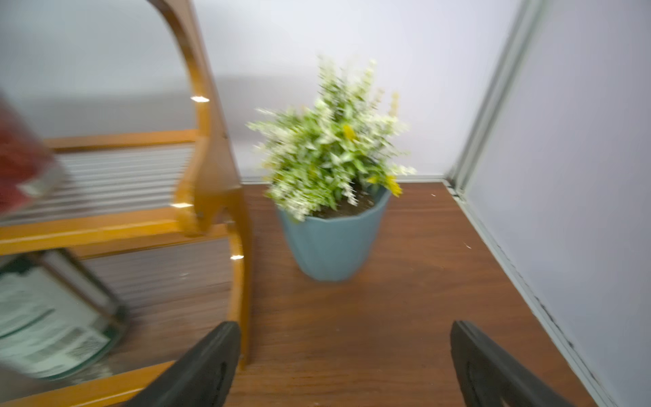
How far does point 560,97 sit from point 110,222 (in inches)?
19.17

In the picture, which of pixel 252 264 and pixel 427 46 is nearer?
pixel 252 264

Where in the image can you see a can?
[52,317]

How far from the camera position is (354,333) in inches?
10.29

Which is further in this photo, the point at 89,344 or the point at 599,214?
the point at 599,214

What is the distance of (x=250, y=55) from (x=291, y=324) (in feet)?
1.20

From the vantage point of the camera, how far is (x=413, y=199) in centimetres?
45.6

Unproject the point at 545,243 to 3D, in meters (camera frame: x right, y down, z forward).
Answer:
(0.294, 0.050, 0.321)

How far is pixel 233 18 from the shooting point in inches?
12.80

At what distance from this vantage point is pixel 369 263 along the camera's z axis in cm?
33.5

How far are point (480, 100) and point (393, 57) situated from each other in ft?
0.60

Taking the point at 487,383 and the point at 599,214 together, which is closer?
the point at 487,383

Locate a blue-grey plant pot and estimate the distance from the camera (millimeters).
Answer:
(331,243), 242 millimeters

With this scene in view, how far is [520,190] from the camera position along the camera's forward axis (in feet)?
1.17

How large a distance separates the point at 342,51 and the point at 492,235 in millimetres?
388

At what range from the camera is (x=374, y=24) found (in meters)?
0.35

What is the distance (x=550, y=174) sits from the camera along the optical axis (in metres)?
0.31

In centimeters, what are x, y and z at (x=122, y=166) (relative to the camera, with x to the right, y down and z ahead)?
(-19.2, -3.3, 20.4)

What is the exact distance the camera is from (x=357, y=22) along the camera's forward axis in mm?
344
